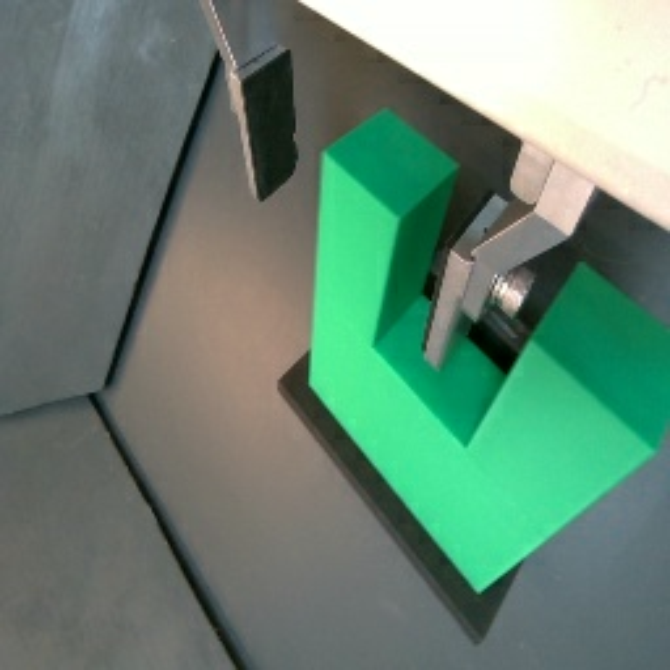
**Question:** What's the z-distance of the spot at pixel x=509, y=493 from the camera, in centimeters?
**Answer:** 12.3 centimeters.

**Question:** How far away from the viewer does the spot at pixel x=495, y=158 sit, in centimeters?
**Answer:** 18.5 centimeters.

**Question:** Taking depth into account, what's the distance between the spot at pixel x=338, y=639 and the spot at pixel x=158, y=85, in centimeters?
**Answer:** 27.6 centimeters.

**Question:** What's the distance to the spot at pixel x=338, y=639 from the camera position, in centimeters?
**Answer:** 23.0 centimeters.

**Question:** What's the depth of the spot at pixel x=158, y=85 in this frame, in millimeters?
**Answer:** 259 millimeters.

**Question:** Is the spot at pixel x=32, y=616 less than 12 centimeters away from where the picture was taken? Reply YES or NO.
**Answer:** NO.

